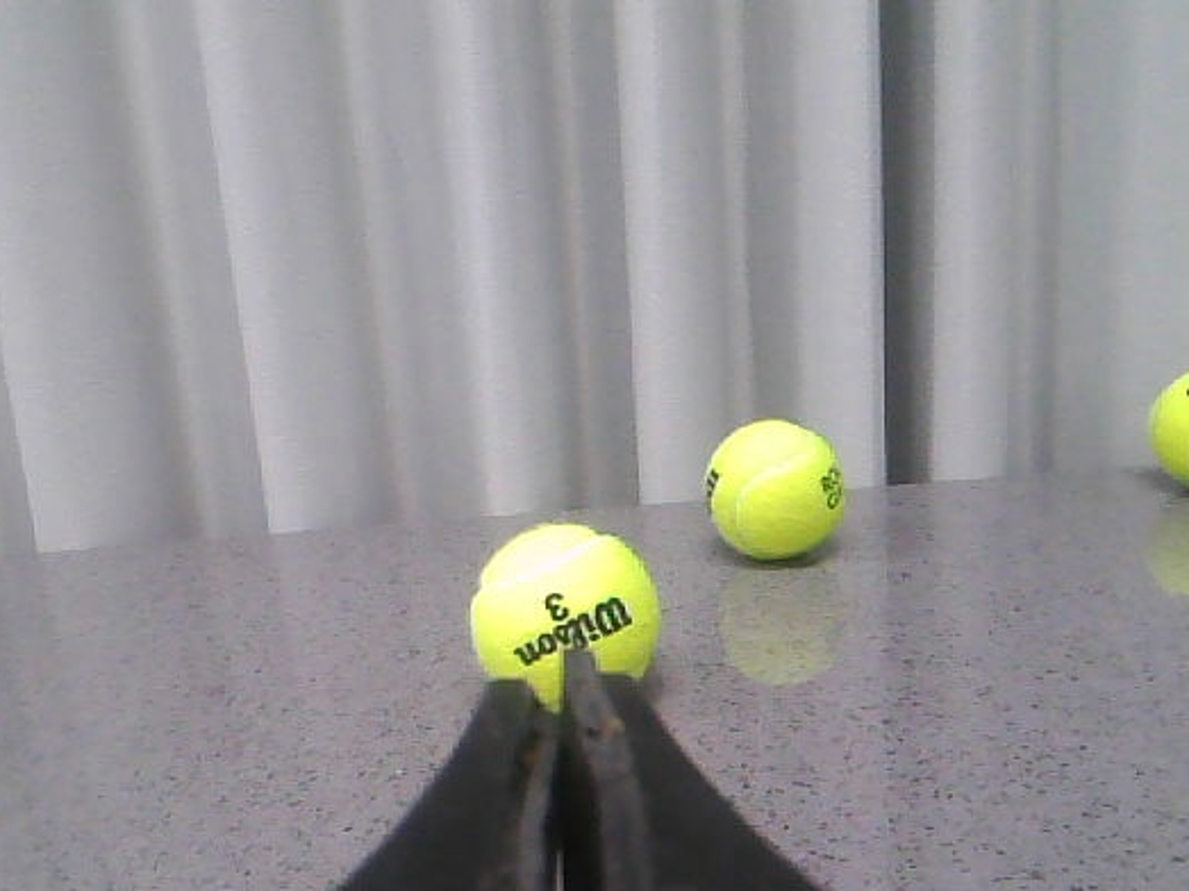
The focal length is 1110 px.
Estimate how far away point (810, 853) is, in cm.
30.4
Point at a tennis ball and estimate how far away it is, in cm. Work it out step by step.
Position in the image: (564, 585)
Endpoints: (476, 646), (651, 575)
Size in the image = √((651 − 476)² + (646 − 575)²) = 189 px
Physical size ≈ 6.6 cm
Depth = focal length × physical size ÷ size in the image = 1110 × 6.6 ÷ 189 = 38.8 cm
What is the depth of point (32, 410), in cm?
65.1
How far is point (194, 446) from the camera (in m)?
0.690
